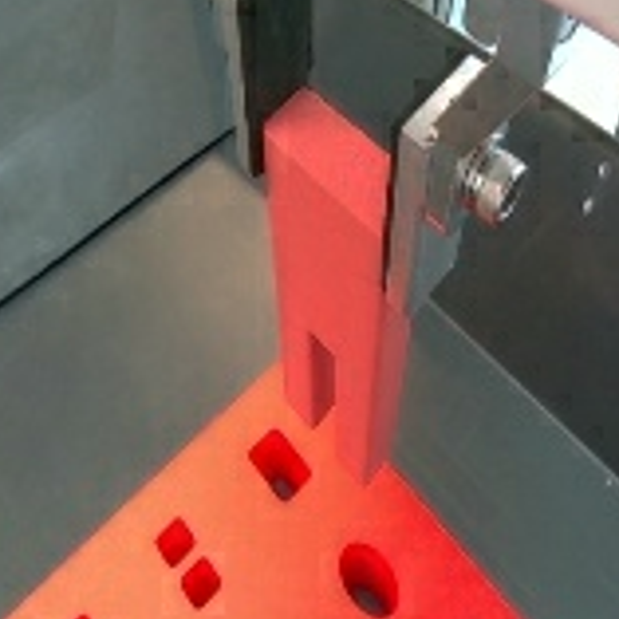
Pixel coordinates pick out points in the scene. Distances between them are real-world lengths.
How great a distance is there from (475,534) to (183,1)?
442mm

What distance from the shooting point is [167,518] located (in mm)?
357

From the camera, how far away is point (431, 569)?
0.340 m

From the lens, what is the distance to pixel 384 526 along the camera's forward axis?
353mm

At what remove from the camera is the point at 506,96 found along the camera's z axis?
106mm

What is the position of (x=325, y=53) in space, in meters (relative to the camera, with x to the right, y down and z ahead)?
(0.013, -0.159, 0.512)

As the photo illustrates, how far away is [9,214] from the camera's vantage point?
505 millimetres

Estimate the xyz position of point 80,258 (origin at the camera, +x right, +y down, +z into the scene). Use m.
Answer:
(-0.195, -0.033, 0.524)

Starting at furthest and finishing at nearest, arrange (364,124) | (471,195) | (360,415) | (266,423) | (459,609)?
(364,124)
(266,423)
(459,609)
(360,415)
(471,195)

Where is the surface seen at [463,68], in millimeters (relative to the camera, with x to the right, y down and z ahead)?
(27, -32, 110)

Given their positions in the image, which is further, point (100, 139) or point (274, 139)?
point (100, 139)

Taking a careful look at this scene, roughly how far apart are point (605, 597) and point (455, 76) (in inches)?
14.04

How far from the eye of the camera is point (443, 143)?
0.106 meters

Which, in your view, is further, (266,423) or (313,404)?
(266,423)

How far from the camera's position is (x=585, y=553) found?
395mm

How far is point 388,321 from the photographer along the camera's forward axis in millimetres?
152

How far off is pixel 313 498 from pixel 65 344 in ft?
0.772

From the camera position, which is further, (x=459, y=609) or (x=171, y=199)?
(x=171, y=199)

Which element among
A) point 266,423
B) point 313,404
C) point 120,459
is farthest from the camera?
point 120,459

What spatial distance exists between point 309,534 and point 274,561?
23 mm

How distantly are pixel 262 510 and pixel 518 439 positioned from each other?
0.194 meters

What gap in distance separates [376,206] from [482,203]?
31mm

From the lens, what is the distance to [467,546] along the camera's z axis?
398 millimetres
